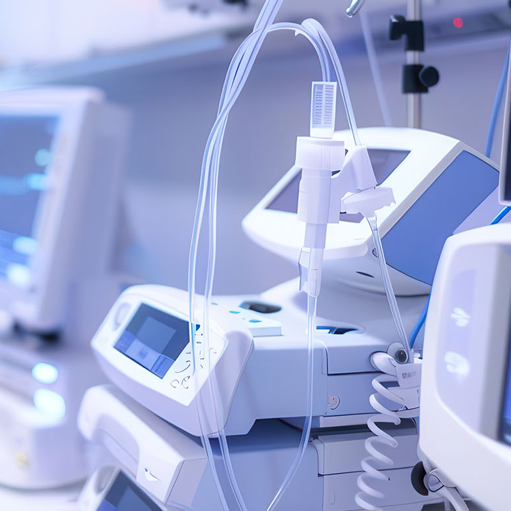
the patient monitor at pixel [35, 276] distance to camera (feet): 5.4
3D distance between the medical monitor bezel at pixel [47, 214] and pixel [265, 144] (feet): 1.0
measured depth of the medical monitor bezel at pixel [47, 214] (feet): 5.4
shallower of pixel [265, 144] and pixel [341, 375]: pixel [341, 375]
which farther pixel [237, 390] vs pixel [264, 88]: pixel [264, 88]
